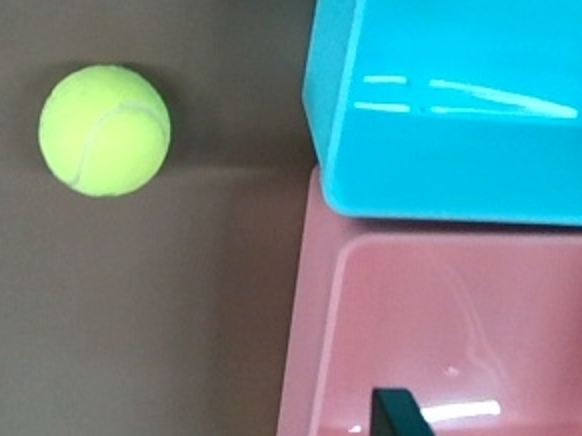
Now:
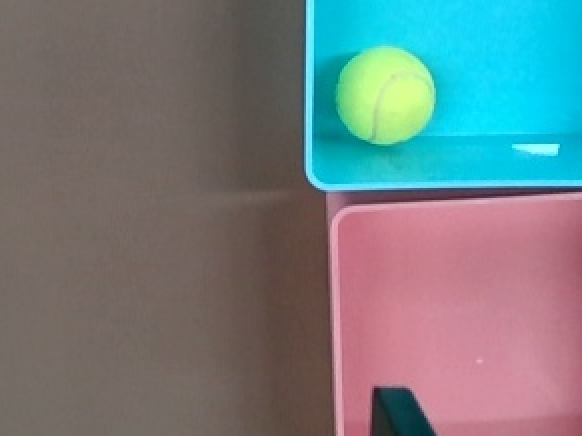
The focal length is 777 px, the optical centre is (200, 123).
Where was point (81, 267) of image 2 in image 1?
out of view
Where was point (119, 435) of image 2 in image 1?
[18, 430]
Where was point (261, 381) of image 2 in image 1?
[198, 379]
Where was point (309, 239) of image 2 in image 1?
[281, 227]
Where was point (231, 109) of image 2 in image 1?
[204, 60]
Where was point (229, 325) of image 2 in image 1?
[167, 318]
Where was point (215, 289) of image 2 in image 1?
[155, 277]
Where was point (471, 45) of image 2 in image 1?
[524, 9]
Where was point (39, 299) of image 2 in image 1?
out of view
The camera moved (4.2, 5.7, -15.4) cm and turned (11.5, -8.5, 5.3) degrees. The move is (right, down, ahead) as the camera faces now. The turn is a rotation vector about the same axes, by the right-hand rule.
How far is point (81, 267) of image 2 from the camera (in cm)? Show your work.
In image 1: out of view, so can't triangulate
Estimated depth ≈ 59.3 cm
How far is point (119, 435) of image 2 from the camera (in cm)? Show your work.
In image 1: (18, 430)
Lens distortion: small
With the camera's turn undone = (18, 430) rotated by (-11.5, 8.5, -5.3) degrees = (162, 631)
Shift in y = 631 - 435 = 196 px
Pixels from centre = 631 - 123 = 508 px
Depth = (focal length · move down - pixels from centre · move ahead) / shift = (777 · 5.7 - 508 · (-15.4)) / 196 = (4428.9 - (-7823.2)) / 196 = 12252.1 / 196 = 62.5 cm
